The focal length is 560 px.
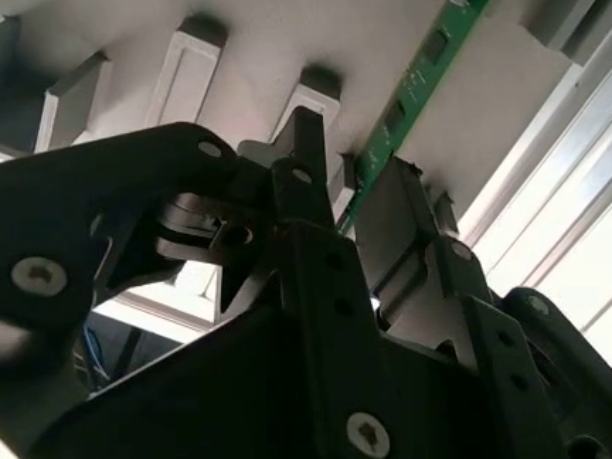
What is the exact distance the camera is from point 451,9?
0.186m

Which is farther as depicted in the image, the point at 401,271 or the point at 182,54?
the point at 182,54

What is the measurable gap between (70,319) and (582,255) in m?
0.247

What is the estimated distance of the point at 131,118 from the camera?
225mm

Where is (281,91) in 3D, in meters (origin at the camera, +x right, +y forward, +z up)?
(-0.010, 0.215, 0.054)

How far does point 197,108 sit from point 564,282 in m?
0.189

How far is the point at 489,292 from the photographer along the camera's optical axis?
11.8cm

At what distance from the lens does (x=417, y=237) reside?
127 millimetres

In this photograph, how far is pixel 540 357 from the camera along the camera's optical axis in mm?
113

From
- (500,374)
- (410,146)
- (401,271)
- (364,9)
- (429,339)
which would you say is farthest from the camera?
(410,146)

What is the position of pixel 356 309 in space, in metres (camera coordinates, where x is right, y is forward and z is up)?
(0.008, 0.086, -0.012)

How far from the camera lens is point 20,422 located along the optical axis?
6.6 cm

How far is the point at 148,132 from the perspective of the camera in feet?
0.352

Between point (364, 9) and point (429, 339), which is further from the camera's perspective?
point (364, 9)

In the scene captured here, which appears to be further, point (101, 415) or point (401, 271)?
point (401, 271)

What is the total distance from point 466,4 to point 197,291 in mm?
185

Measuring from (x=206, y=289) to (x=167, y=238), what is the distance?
18.5cm

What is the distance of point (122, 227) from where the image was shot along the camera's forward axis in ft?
0.309

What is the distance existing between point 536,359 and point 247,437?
0.069 m

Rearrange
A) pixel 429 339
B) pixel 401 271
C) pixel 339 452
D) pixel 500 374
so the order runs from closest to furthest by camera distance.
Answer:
pixel 339 452
pixel 500 374
pixel 429 339
pixel 401 271

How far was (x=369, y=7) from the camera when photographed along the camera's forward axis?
19.5 centimetres

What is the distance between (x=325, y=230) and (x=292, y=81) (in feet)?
0.413

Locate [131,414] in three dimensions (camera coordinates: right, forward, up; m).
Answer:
(-0.020, 0.064, -0.021)
